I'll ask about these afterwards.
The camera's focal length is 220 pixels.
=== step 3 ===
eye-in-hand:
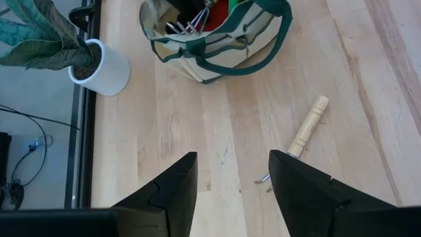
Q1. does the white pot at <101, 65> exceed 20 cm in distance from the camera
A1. Yes.

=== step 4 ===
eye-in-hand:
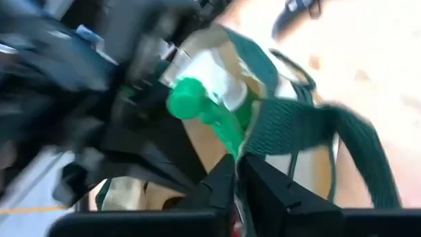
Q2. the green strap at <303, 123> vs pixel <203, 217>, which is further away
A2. The green strap at <303, 123>.

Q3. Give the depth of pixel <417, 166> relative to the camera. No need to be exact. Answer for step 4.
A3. 17 cm.

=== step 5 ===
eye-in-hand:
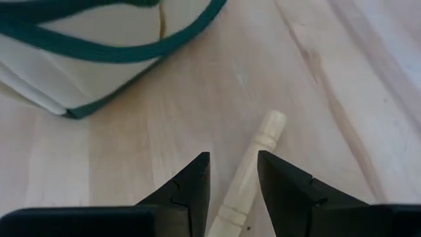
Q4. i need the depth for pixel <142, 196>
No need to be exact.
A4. 15 cm.

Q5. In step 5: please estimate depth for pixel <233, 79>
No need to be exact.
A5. 18 cm.

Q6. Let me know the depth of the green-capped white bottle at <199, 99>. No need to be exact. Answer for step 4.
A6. 9 cm.

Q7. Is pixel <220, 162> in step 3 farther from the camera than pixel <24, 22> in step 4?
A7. Yes.

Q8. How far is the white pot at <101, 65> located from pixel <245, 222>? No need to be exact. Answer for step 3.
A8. 36 cm.

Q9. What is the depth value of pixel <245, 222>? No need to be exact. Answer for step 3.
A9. 32 cm.

